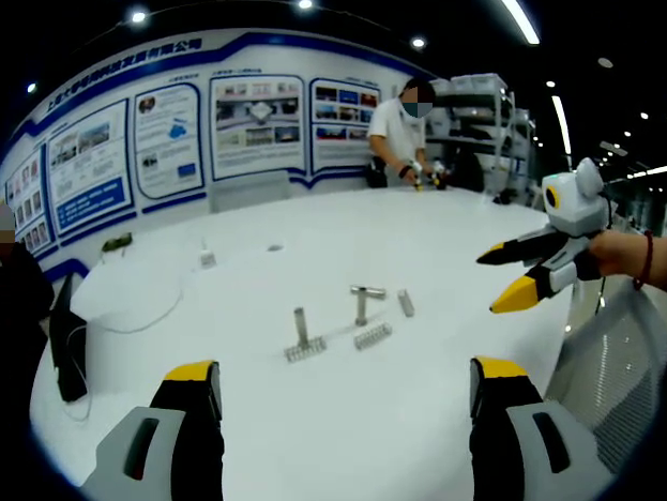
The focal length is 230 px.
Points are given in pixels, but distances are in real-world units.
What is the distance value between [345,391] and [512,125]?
3.268 m

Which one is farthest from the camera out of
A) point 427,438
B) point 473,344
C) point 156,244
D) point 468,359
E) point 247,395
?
point 156,244

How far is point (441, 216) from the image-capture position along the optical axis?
81.2 cm

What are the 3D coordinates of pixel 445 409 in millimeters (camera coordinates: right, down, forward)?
(114, 163, 170)

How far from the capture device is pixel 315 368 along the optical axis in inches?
9.40

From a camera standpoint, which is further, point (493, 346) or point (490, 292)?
point (490, 292)

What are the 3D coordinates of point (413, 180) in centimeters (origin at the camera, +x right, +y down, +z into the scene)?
(49.8, -44.1, 131.3)

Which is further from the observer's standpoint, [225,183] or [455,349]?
[225,183]

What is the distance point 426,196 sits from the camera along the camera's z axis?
1.192 meters

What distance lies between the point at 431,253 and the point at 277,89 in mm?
2203

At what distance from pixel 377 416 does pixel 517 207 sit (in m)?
1.559

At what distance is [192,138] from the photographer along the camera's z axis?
1589mm

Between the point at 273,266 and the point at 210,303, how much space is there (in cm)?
16.4

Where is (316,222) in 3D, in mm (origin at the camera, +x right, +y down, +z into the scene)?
(-57, -94, 752)

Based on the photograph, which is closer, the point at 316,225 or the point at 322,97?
the point at 316,225

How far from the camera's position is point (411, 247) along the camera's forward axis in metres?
0.540

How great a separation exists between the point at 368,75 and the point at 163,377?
3122mm

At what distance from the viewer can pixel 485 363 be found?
83 millimetres

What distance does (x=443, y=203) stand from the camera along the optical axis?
1032mm

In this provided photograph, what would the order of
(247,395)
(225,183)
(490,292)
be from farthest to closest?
(225,183), (490,292), (247,395)

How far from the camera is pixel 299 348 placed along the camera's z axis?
26.8 cm

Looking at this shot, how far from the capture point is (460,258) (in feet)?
1.576

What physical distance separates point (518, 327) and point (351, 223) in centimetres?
57.2
